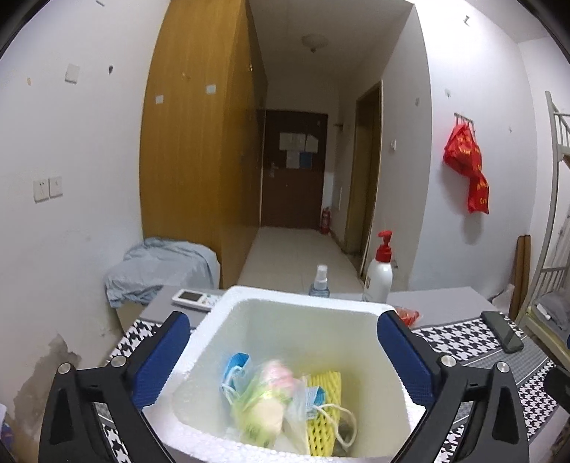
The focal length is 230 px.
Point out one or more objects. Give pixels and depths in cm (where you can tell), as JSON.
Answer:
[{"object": "white foam box", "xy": [300, 307], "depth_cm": 20.8}, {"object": "yellow foam net", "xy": [328, 390]}, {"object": "green plastic packet", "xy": [261, 407], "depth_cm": 14.8}, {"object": "white remote", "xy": [194, 298], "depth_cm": 45.6}]

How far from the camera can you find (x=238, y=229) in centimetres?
201.3

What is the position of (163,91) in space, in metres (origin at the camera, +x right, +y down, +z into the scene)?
(-0.784, -0.932, 1.126)

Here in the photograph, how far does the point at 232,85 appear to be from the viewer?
125.2 centimetres

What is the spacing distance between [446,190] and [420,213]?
24.9cm

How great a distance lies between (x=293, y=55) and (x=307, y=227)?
9.280ft

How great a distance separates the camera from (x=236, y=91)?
1.417m

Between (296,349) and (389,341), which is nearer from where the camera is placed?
(389,341)

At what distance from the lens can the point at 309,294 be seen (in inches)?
15.40

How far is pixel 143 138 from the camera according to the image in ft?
3.957

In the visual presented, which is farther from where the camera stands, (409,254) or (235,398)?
(409,254)

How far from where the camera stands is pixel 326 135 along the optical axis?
11.841 feet

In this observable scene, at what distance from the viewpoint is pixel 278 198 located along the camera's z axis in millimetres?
3902

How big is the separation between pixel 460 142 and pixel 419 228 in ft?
2.155

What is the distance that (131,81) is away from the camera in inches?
36.74

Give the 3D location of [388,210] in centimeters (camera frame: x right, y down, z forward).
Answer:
(87.5, -18.8, 178.8)

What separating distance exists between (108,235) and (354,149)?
2.695 meters

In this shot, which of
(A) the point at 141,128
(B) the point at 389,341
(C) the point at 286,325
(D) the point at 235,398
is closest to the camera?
(B) the point at 389,341
